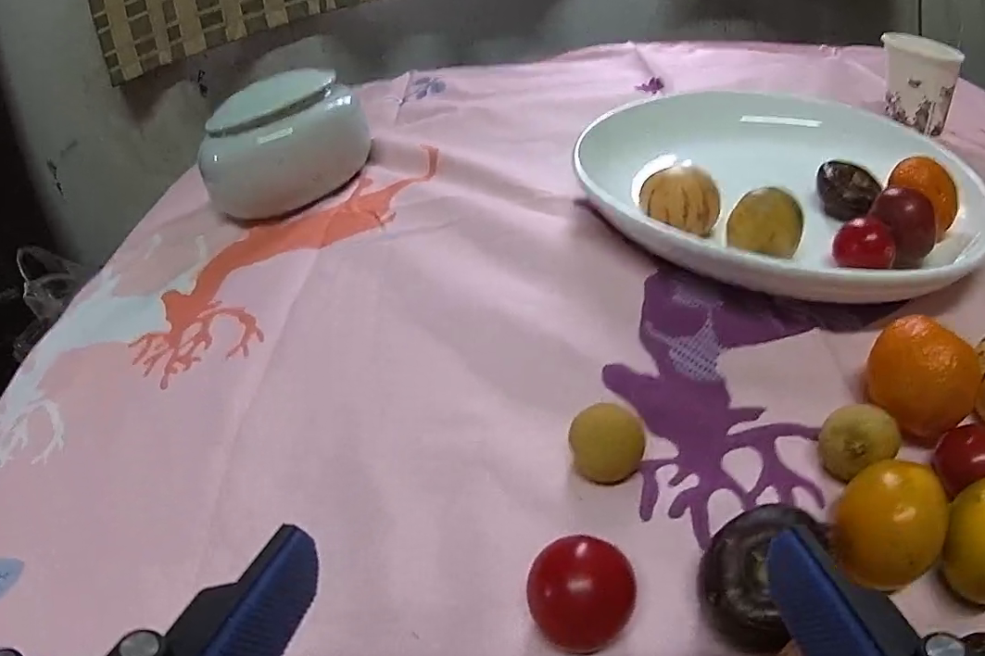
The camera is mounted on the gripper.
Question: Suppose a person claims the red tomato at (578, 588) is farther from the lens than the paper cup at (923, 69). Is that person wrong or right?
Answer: Wrong

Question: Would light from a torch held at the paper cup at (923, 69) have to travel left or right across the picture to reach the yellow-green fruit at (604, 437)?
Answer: Left

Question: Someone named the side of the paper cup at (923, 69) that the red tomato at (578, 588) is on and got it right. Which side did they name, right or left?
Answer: Left

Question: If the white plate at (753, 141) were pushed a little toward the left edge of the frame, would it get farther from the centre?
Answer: No

